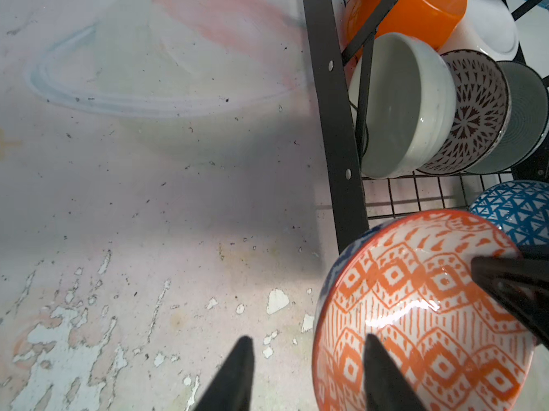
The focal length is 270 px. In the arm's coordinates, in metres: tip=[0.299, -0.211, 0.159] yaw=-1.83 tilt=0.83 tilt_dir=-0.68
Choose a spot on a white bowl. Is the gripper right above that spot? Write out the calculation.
White bowl: pixel (488, 22)
Going straight down, the gripper lands at: (233, 295)
Gap right in the image ~ 0.258 m
Gap up in the image ~ 0.277 m
Image right, in the arm's axes = (cos(yaw), sin(yaw)) = (cos(-1.83), sin(-1.83)) = (-0.256, -0.967)
Image up, in the arm's axes = (-sin(yaw), cos(yaw)) = (0.967, -0.256)
Move = gap right * image right + gap up * image up = 0.258 * (-0.256, -0.967) + 0.277 * (0.967, -0.256) = (0.202, -0.320) m
Goal = tip + move = (0.299, -0.211) + (0.202, -0.320) = (0.501, -0.531) m
Length of the move = sqrt(0.202**2 + (-0.320)**2) = 0.378 m
Lined up (within 0.02 m)? 0.378 >= 0.02, so no
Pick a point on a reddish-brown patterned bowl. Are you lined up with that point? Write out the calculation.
Reddish-brown patterned bowl: pixel (470, 111)
Going straight down, the gripper lands at: (233, 295)
Gap right in the image ~ 0.187 m
Gap up in the image ~ 0.149 m
Image right, in the arm's axes = (cos(yaw), sin(yaw)) = (cos(-1.83), sin(-1.83)) = (-0.256, -0.967)
Image up, in the arm's axes = (-sin(yaw), cos(yaw)) = (0.967, -0.256)
Move = gap right * image right + gap up * image up = 0.187 * (-0.256, -0.967) + 0.149 * (0.967, -0.256) = (0.096, -0.219) m
Goal = tip + move = (0.299, -0.211) + (0.096, -0.219) = (0.395, -0.430) m
Length of the move = sqrt(0.096**2 + (-0.219)**2) = 0.239 m
Lined up (within 0.02 m)? 0.239 >= 0.02, so no
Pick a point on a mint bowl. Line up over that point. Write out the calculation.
Mint bowl: pixel (404, 107)
Going straight down, the gripper lands at: (233, 295)
Gap right in the image ~ 0.100 m
Gap up in the image ~ 0.129 m
Image right, in the arm's axes = (cos(yaw), sin(yaw)) = (cos(-1.83), sin(-1.83)) = (-0.256, -0.967)
Image up, in the arm's axes = (-sin(yaw), cos(yaw)) = (0.967, -0.256)
Move = gap right * image right + gap up * image up = 0.100 * (-0.256, -0.967) + 0.129 * (0.967, -0.256) = (0.099, -0.130) m
Goal = tip + move = (0.299, -0.211) + (0.099, -0.130) = (0.398, -0.341) m
Length of the move = sqrt(0.099**2 + (-0.130)**2) = 0.163 m
Lined up to begin with (within 0.02 m)? 0.163 >= 0.02, so no
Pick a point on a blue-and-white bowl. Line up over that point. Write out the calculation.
Blue-and-white bowl: pixel (536, 212)
Going straight down, the gripper lands at: (233, 295)
Gap right in the image ~ 0.265 m
Gap up in the image ~ 0.067 m
Image right, in the arm's axes = (cos(yaw), sin(yaw)) = (cos(-1.83), sin(-1.83)) = (-0.256, -0.967)
Image up, in the arm's axes = (-sin(yaw), cos(yaw)) = (0.967, -0.256)
Move = gap right * image right + gap up * image up = 0.265 * (-0.256, -0.967) + 0.067 * (0.967, -0.256) = (-0.003, -0.273) m
Goal = tip + move = (0.299, -0.211) + (-0.003, -0.273) = (0.296, -0.484) m
Length of the move = sqrt((-0.003)**2 + (-0.273)**2) = 0.273 m
Lined up to begin with (within 0.02 m)? 0.273 >= 0.02, so no
